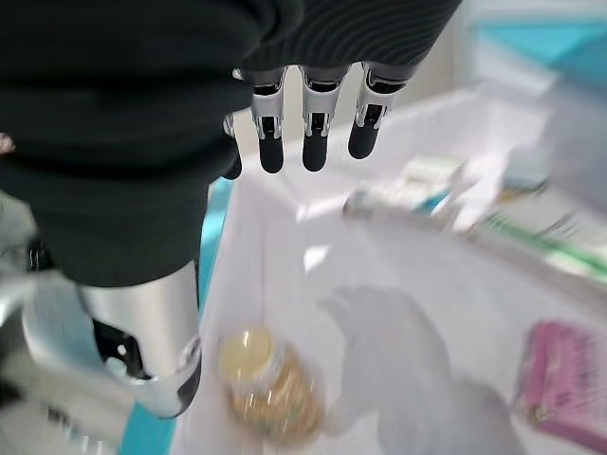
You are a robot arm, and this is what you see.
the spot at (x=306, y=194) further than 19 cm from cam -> yes
